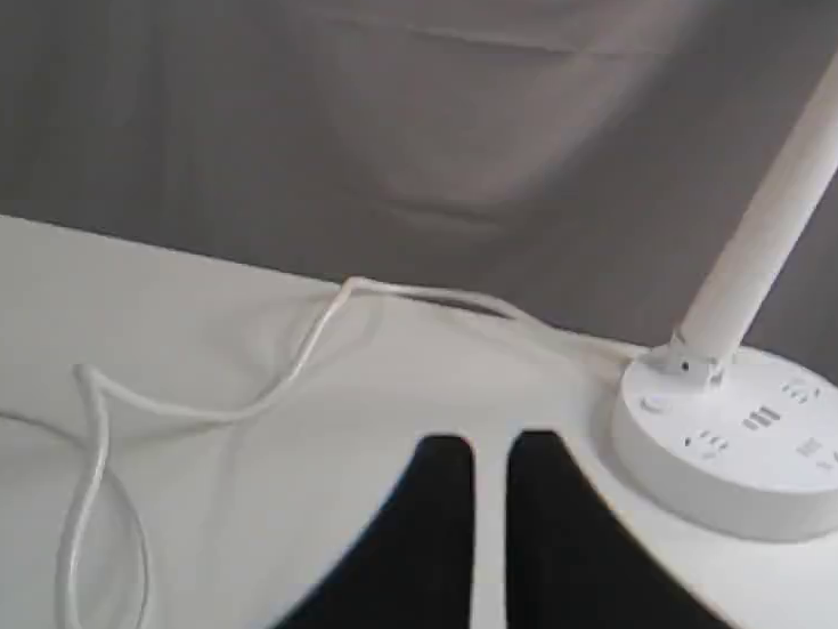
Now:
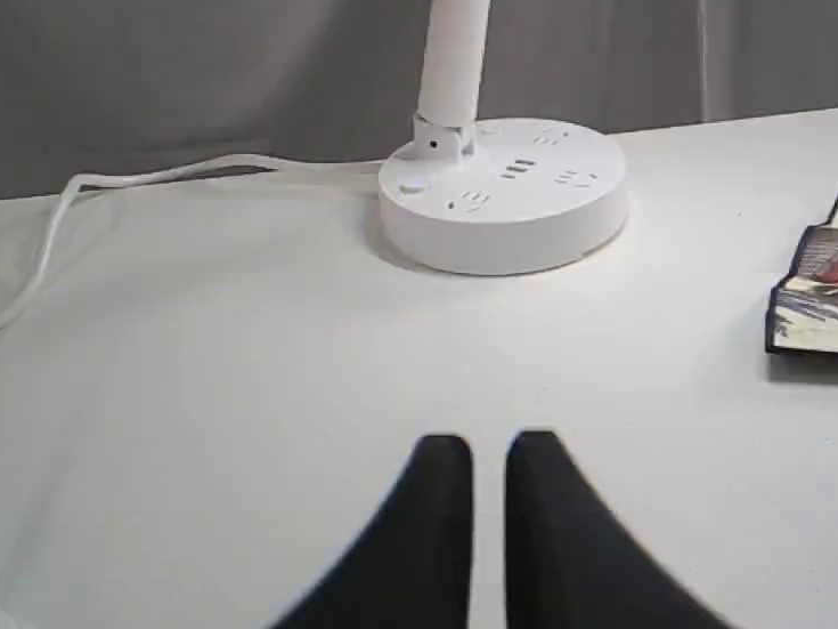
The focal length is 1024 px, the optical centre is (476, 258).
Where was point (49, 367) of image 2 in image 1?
[283, 477]
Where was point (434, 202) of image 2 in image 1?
[672, 432]
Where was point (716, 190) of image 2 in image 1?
out of view
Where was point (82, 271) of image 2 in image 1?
[329, 377]
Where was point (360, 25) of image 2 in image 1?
[618, 152]
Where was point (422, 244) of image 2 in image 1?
[647, 469]
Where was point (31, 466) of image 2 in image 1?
[249, 586]
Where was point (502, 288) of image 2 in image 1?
[715, 545]
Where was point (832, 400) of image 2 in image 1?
out of view
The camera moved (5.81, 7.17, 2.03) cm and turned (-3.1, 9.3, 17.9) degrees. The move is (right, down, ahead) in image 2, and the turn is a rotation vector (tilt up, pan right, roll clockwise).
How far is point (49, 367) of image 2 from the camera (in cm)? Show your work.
Match in image 1: (283, 477)
Lens distortion: small
Corrected for the turn = (283, 477) rotated by (3.1, -9.3, -17.9) degrees = (182, 504)
Disparity in y = 504 - 367 = 137 px
Pixels from centre = 504 - 258 = 246 px
Depth = (focal length * move down - pixels from centre * move ahead) / disparity = (1024 * 7.17 - 246 * 2.03) / 137 = (7342.08 - 499.38) / 137 = 6842.7 / 137 = 49.9 cm
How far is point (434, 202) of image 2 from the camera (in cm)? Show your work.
Match in image 1: (672, 432)
Lens distortion: small
Corrected for the turn = (672, 432) rotated by (3.1, -9.3, -17.9) degrees = (539, 332)
Disparity in y = 332 - 202 = 130 px
Pixels from centre = 332 - 258 = 74 px
Depth = (focal length * move down - pixels from centre * move ahead) / disparity = (1024 * 7.17 - 74 * 2.03) / 130 = (7342.08 - 150.22) / 130 = 7191.86 / 130 = 55.3 cm
